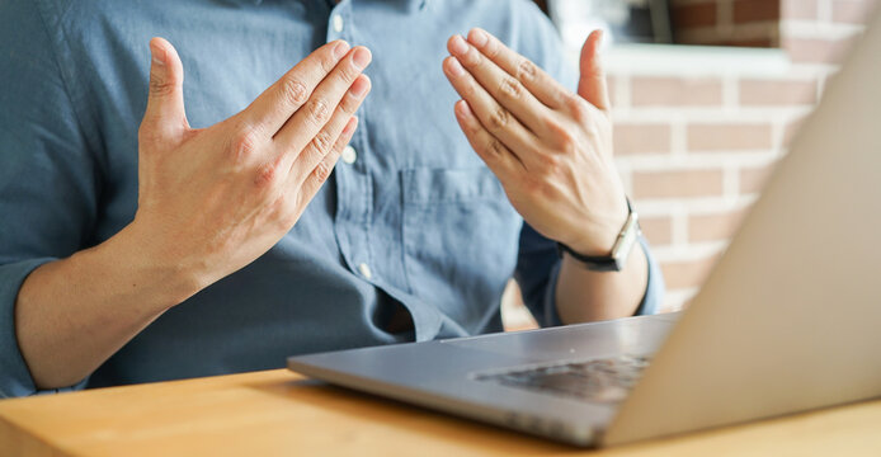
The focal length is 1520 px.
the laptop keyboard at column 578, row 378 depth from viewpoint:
75.1 cm
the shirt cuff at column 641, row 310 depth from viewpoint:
118.9 cm
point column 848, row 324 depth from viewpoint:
71.1 cm
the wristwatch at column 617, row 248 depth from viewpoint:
112.2 cm
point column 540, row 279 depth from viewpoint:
127.9 cm
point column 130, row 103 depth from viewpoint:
105.1 cm
